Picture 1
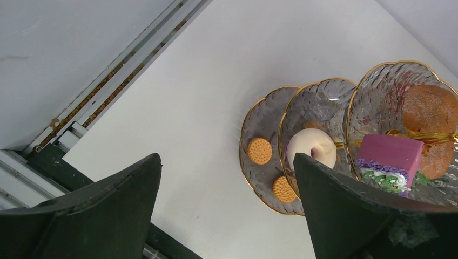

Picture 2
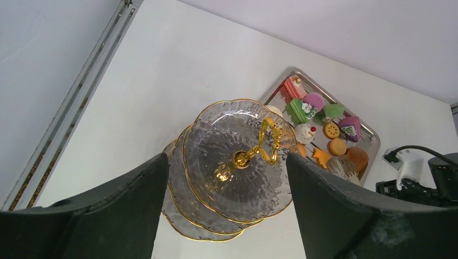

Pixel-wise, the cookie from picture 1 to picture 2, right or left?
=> right
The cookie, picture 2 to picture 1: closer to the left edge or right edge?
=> left edge
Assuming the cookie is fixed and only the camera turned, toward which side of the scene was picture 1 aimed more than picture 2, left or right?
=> right
